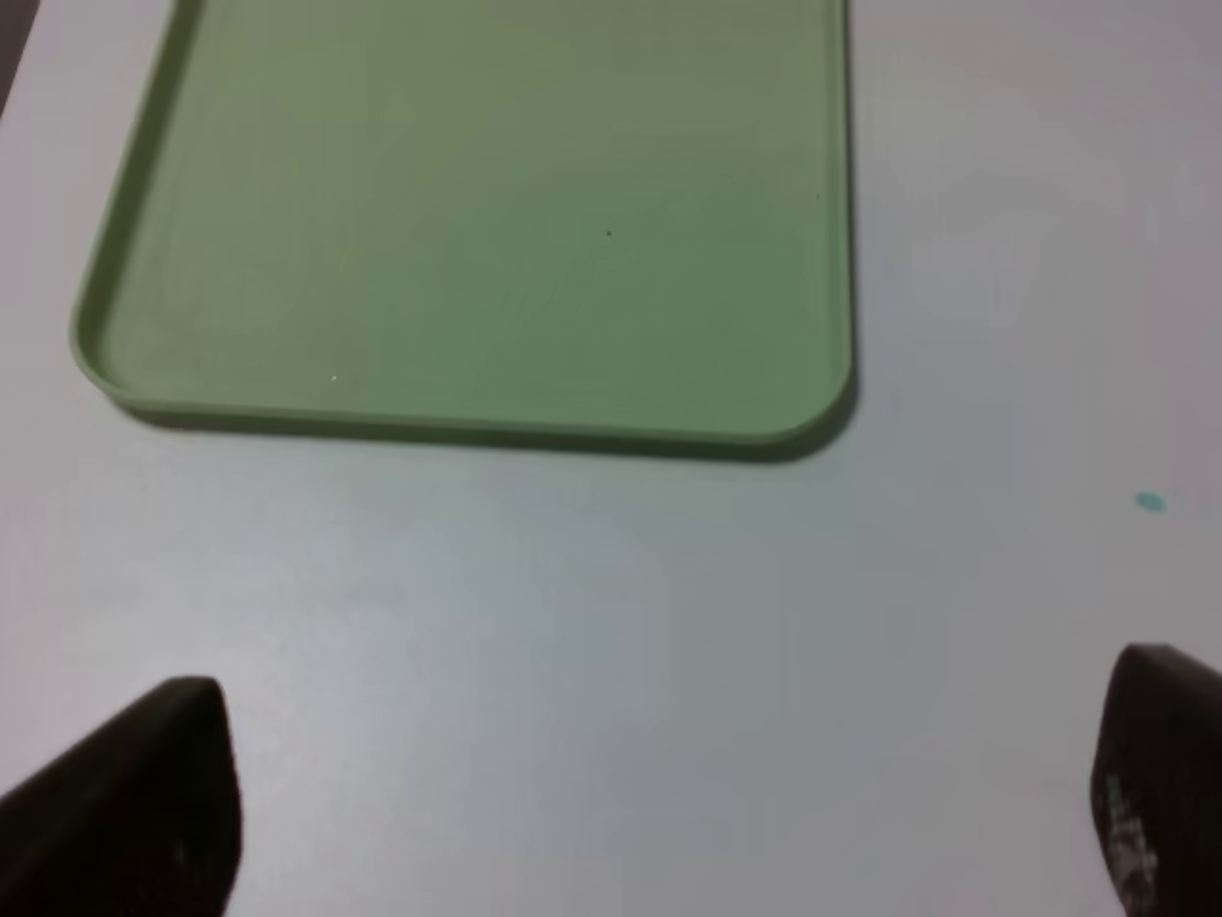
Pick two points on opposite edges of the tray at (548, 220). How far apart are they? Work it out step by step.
Real span: about 26.1 cm
Opposite edges: (104, 227), (848, 227)
Span in pixels = 848 - 104 = 744 px
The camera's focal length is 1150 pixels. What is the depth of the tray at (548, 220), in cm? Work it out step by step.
Depth = focal length * real span / span in pixels = 1150 * 26.1 / 744 = 40.3 cm
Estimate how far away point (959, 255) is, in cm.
40.7
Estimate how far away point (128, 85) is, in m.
0.449
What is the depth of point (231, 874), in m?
0.091
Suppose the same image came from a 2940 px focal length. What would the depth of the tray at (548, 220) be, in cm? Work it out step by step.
Depth = focal length * real span / span in pixels = 2940 * 26.1 / 744 = 103.1 cm
